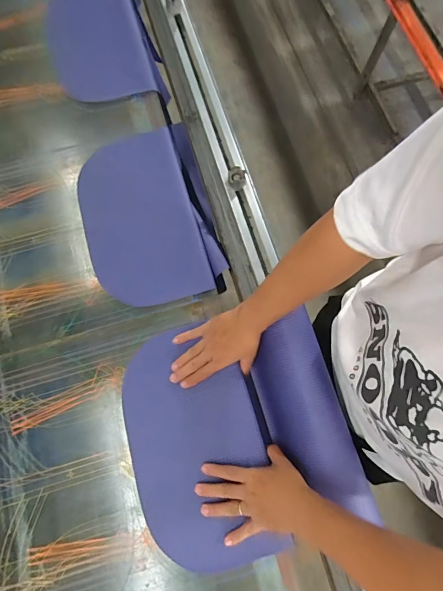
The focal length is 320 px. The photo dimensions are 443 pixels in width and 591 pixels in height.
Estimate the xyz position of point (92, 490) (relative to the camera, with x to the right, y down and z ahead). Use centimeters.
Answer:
(-21.6, 32.6, 53.8)

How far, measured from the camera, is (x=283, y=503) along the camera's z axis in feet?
1.45

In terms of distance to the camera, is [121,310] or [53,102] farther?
[53,102]

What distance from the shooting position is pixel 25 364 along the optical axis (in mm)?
597

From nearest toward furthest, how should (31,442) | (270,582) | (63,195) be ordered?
(270,582)
(31,442)
(63,195)

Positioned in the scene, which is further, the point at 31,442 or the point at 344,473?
the point at 31,442

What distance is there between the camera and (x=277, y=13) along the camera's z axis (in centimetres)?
184.4

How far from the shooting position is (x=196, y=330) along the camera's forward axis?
0.57 m

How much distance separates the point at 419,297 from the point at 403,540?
0.27 meters

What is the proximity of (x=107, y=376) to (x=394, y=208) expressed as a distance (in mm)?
518

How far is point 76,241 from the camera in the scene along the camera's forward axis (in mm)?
650

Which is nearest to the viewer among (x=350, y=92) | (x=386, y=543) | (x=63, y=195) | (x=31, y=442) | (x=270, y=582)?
(x=386, y=543)

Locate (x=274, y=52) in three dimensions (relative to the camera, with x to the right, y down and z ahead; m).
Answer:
(0.296, -1.347, 1.785)

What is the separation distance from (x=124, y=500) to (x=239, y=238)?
19.98 inches

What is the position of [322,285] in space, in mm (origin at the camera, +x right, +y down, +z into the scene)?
(136, -13, 434)

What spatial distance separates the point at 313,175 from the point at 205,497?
1495 millimetres

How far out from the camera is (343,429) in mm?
533

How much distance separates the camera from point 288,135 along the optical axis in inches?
63.78

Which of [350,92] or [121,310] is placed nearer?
[121,310]

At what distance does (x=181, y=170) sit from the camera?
2.325 feet

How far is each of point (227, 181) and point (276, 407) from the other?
0.44 m

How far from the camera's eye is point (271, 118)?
1646mm

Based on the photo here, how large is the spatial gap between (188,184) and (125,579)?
0.73m
